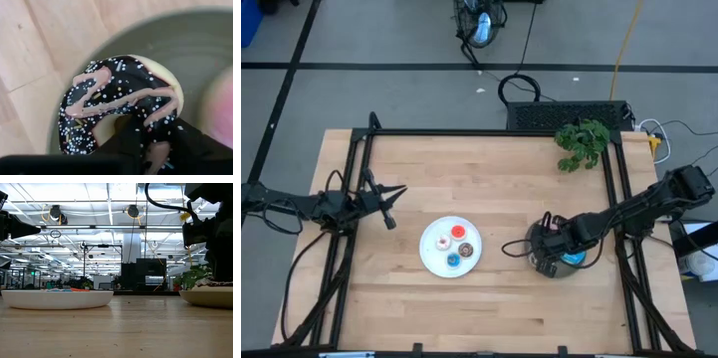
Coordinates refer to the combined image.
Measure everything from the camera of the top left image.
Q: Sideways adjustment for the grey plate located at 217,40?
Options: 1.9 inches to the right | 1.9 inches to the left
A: 1.9 inches to the right
